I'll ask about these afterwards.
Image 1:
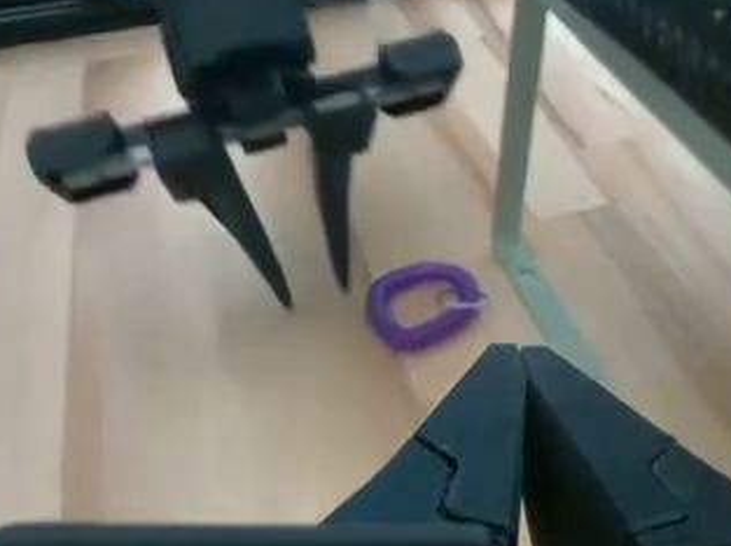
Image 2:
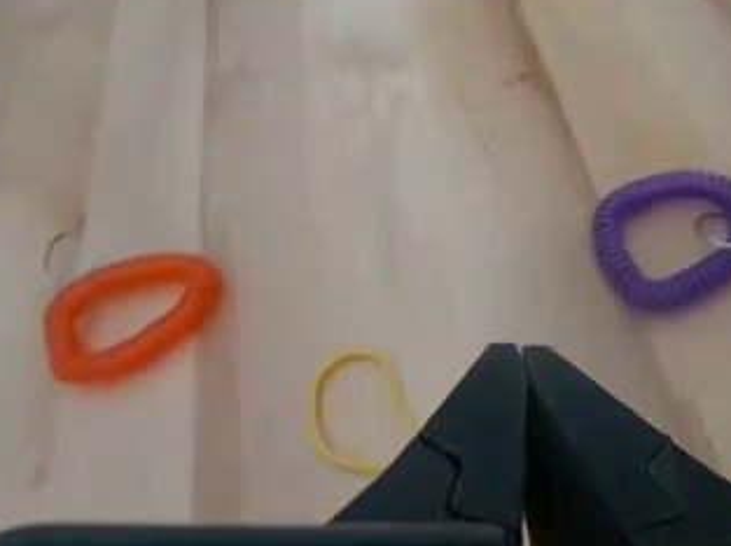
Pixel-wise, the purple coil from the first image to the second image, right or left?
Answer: right
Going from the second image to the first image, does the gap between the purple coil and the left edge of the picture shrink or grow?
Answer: shrink
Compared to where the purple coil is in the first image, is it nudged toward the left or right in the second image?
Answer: right
